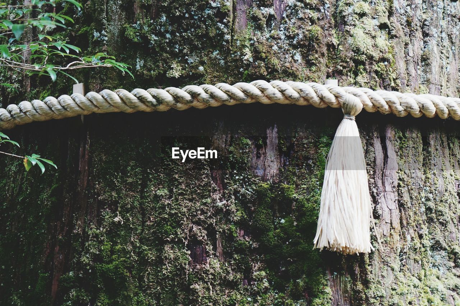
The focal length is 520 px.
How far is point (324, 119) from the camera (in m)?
1.580
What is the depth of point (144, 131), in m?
1.596
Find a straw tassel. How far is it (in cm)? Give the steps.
Pixel: (346, 189)
Endpoints: (343, 253), (348, 94)
Size in the image = sqrt((348 - 343)^2 + (253 - 94)^2) = 159 px
True size: about 45.0 cm
Distance from the camera = focal length * true size / size in the image = 520 * 45.0 / 159 = 147.2 cm
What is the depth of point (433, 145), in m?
1.675
